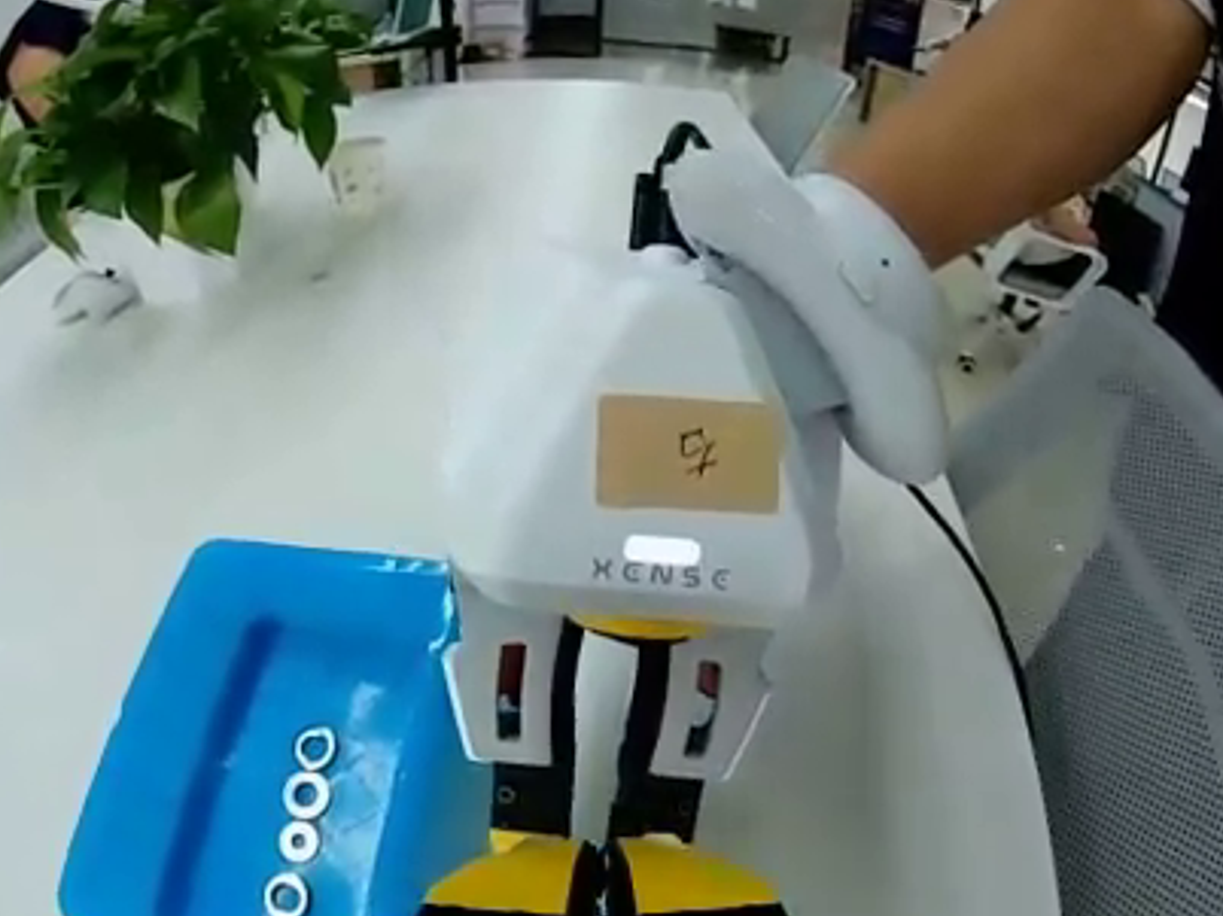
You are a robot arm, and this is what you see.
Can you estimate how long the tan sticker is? 2.6cm.
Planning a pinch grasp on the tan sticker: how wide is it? 1.5cm.
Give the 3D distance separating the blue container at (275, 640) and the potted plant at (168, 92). 37.4cm.
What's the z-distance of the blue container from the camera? 26.1cm.
